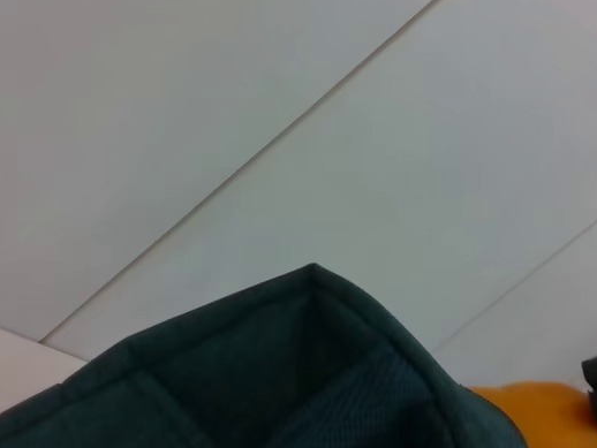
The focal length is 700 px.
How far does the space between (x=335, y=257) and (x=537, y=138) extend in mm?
182

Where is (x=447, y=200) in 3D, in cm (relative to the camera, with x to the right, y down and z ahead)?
(11.6, -1.8, 54.4)

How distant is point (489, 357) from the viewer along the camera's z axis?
78.6 cm

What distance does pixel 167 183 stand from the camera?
40.2 centimetres

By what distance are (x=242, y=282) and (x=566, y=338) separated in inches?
20.59

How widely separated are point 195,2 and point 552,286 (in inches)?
21.23

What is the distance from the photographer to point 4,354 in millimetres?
404

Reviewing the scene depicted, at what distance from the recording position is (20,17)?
1.001 ft

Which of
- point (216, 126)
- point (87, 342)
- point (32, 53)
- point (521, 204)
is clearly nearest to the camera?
point (32, 53)

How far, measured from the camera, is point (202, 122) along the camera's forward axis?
15.15 inches

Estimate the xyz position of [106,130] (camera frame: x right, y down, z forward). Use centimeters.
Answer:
(-9.8, -4.8, 36.1)

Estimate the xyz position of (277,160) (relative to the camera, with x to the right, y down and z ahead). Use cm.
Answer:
(-1.3, -3.9, 42.9)

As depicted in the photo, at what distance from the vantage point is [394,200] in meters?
0.512

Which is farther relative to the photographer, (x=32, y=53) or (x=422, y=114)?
(x=422, y=114)

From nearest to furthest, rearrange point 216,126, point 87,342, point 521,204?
1. point 216,126
2. point 87,342
3. point 521,204

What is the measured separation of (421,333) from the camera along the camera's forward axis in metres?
0.667

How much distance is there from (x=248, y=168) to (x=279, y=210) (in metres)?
0.048

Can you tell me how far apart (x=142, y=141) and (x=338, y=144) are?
0.423 feet

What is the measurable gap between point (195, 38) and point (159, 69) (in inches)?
0.92

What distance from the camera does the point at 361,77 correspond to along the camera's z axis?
417 mm

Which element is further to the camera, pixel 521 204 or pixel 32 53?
pixel 521 204

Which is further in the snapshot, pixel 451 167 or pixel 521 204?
pixel 521 204

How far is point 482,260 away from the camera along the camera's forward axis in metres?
0.632
